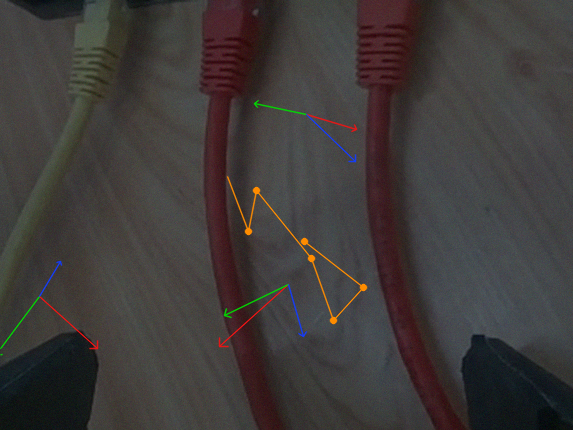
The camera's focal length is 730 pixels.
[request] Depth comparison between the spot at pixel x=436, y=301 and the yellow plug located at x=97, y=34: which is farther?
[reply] the yellow plug located at x=97, y=34
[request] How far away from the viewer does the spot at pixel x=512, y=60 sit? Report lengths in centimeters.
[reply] around 17.0 cm
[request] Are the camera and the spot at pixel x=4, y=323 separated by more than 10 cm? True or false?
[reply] true
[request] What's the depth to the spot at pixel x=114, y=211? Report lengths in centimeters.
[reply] around 21.9 cm
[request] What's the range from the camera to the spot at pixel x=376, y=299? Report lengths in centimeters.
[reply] around 17.4 cm
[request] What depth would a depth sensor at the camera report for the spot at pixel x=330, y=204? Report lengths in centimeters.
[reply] around 18.5 cm
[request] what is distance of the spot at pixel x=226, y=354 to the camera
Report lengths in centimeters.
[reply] around 19.1 cm
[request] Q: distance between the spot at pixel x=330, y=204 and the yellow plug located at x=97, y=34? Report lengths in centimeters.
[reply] around 8.5 cm
